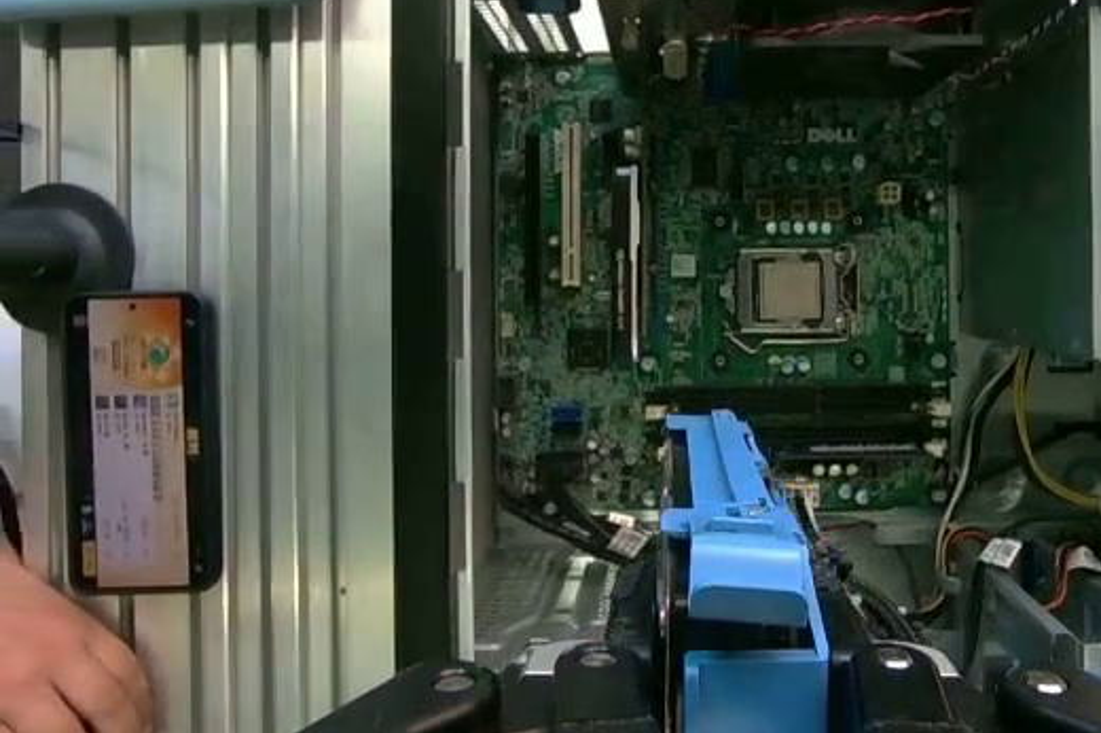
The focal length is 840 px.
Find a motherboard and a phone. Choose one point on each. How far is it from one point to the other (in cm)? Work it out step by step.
Motherboard: pixel (708, 248), depth ≈ 45.2 cm
Phone: pixel (142, 428), depth ≈ 45.4 cm
Offset in the image plane ≈ 32.4 cm
Depth offset = 45.4 - 45.2 = 0.2 cm
Straight-line distance = √(offset in the image plane² + depth offset²) = √(32.4² + 0.2²) = 32.4 cm
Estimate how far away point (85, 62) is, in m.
0.469
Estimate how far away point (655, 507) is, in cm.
44.9
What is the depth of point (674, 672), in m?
0.126
